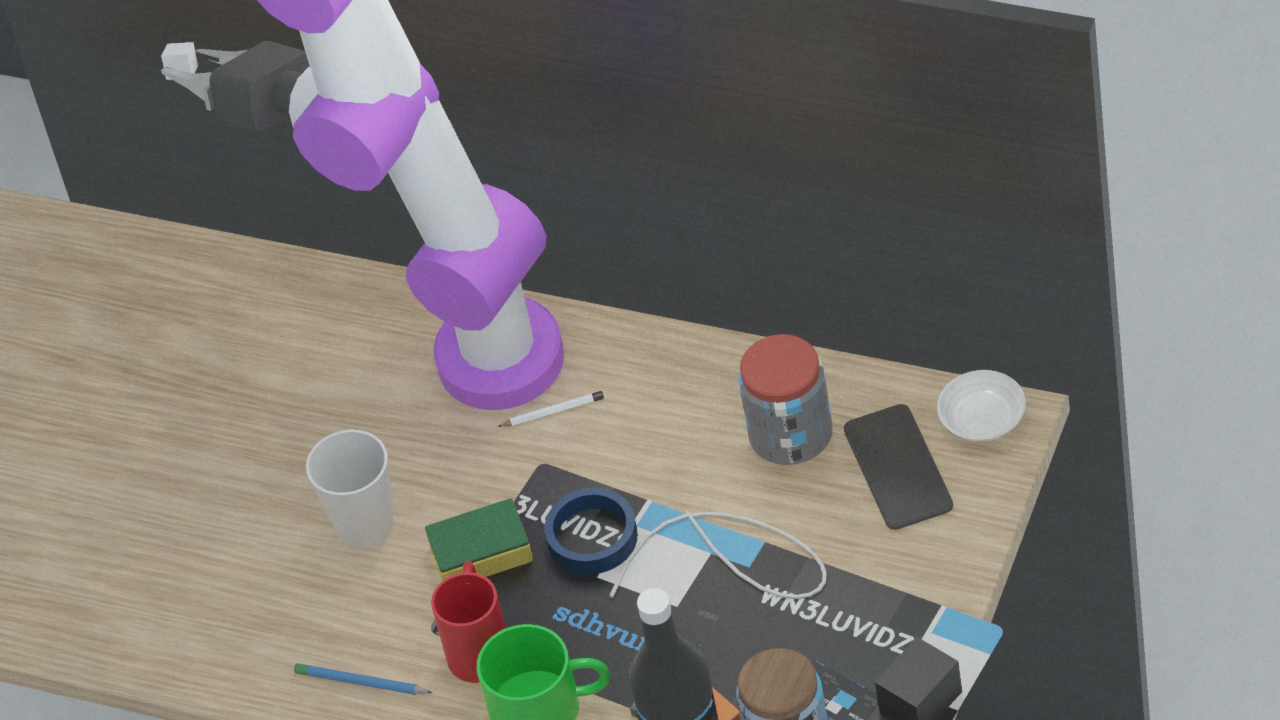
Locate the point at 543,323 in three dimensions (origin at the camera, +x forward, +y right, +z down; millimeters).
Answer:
(4961, -102, -39)

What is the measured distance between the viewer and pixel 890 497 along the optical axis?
15.713ft

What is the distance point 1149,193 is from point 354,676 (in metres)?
1.811

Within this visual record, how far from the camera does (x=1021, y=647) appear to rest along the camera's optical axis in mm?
5481

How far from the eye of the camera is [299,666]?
4747 mm

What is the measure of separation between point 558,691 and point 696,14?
0.714 meters

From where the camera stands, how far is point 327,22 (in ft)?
14.936

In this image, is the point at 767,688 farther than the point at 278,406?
No

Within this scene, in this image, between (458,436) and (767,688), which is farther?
(458,436)

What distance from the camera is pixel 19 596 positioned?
191.53 inches

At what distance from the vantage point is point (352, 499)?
15.623ft

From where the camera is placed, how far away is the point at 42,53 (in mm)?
5230

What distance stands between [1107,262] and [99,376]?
108.9 cm

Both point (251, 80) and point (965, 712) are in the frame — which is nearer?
point (251, 80)

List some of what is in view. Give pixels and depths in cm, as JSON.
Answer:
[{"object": "bowl", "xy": [981, 405], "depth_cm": 485.5}, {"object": "mug", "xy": [533, 675], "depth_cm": 471.0}]

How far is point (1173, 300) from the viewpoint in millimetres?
6049

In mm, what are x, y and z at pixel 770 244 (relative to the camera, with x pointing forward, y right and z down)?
(5043, 141, -124)

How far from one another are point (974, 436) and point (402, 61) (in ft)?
2.348
